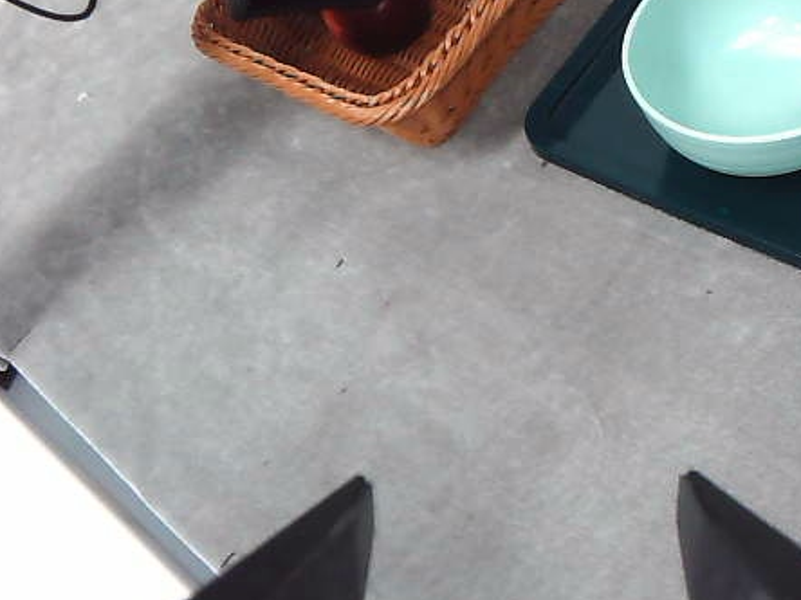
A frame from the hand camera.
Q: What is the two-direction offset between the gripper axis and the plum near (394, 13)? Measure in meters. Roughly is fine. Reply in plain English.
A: The in-plane displacement from the gripper axis to the plum near (394, 13) amounts to 0.07 meters left and 0.06 meters up.
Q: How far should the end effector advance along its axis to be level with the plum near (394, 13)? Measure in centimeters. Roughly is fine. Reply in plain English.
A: In the gripper's forward direction, the gap from the tips to the plum near (394, 13) measures 40 centimeters.
